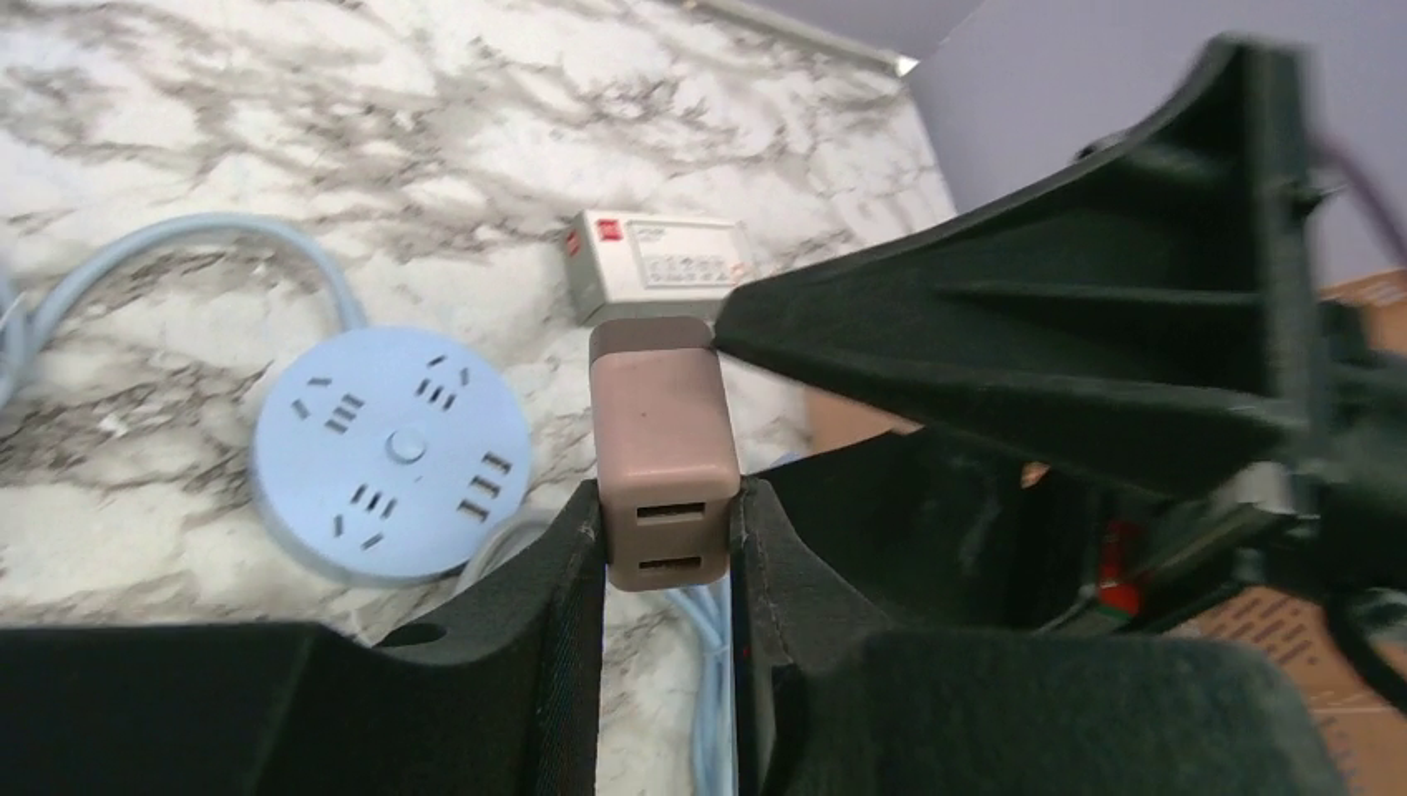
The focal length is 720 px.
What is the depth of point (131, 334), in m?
0.279
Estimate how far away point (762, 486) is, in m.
0.138
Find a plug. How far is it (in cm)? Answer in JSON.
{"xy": [664, 450], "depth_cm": 13.0}
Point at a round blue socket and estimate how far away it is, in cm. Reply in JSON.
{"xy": [394, 453], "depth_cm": 29.2}
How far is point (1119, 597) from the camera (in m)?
0.138
